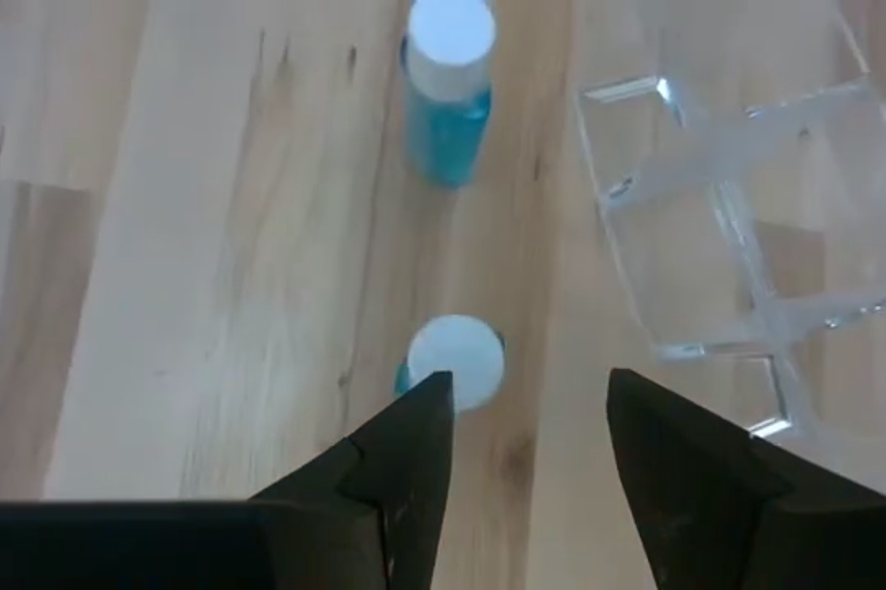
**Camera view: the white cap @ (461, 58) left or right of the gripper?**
Left

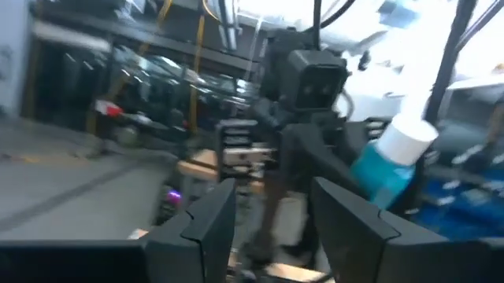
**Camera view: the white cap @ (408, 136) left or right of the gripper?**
Right

